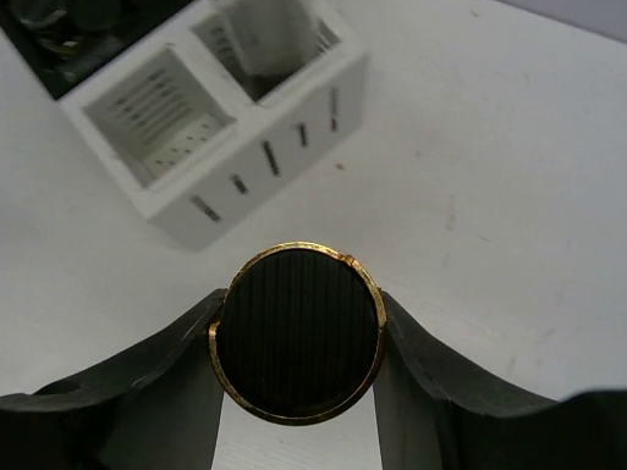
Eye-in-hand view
distance from camera to the spot at pixel <520, 171>? No need to be exact.
Around 44 cm

distance from camera to the black rack at <67, 7>? No need to be exact.
Around 35 cm

distance from camera to the spot at pixel <500, 57>? No need to be exact.
Around 46 cm

